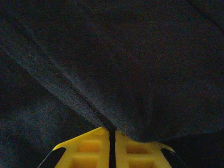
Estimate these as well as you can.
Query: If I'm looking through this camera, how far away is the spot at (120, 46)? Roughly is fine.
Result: That's 11 cm.
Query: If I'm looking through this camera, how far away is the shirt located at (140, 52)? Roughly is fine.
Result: That's 10 cm.
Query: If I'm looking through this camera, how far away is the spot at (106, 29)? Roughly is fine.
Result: That's 11 cm.
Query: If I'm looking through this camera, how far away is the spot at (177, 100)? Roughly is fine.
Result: That's 9 cm.
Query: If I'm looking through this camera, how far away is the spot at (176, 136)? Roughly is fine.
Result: That's 8 cm.
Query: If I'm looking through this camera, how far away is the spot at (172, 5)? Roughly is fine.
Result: That's 11 cm.
